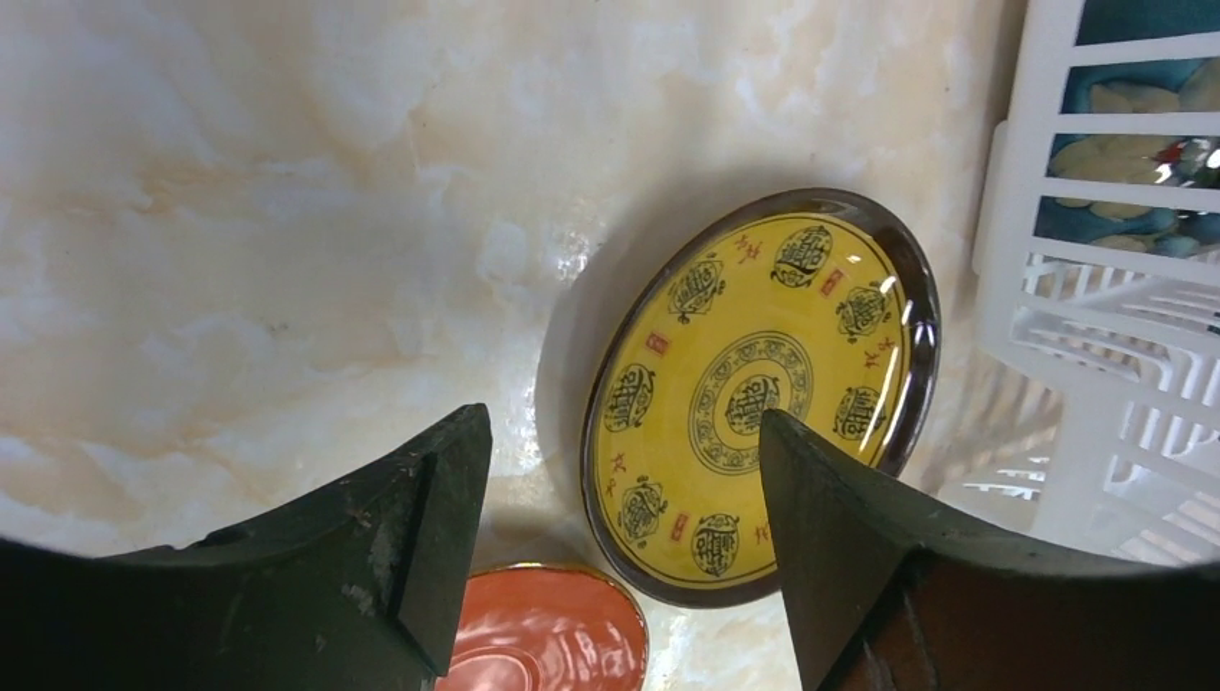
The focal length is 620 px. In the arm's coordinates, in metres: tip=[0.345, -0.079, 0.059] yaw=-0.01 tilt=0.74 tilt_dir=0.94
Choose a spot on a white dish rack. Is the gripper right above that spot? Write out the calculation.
White dish rack: pixel (1120, 446)
Spot straight below the gripper: (553, 374)
Error right in the image ≈ 0.166 m
Error up in the image ≈ -0.028 m
Image right, in the arm's axes = (cos(yaw), sin(yaw)) = (cos(-0.01), sin(-0.01)) = (1.000, -0.010)
Image up, in the arm's axes = (-sin(yaw), cos(yaw)) = (0.010, 1.000)
Move = error right * image right + error up * image up = 0.166 * (1.000, -0.010) + (-0.028) * (0.010, 1.000) = (0.166, -0.030) m
Goal = tip + move = (0.345, -0.079) + (0.166, -0.030) = (0.511, -0.109) m
Length of the move = sqrt(0.166^2 + (-0.030)^2) = 0.169 m
Lined up (within 0.02 m)? 0.169 >= 0.02, so no
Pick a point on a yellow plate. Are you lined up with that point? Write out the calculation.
Yellow plate: pixel (786, 317)
Spot straight below the gripper: (553, 374)
Error right in the image ≈ 0.084 m
Error up in the image ≈ 0.009 m
Image right, in the arm's axes = (cos(yaw), sin(yaw)) = (cos(-0.01), sin(-0.01)) = (1.000, -0.010)
Image up, in the arm's axes = (-sin(yaw), cos(yaw)) = (0.010, 1.000)
Move = error right * image right + error up * image up = 0.084 * (1.000, -0.010) + 0.009 * (0.010, 1.000) = (0.084, 0.008) m
Goal = tip + move = (0.345, -0.079) + (0.084, 0.008) = (0.429, -0.071) m
Length of the move = sqrt(0.084^2 + 0.008^2) = 0.084 m
Lined up (within 0.02 m)? 0.084 >= 0.02, so no
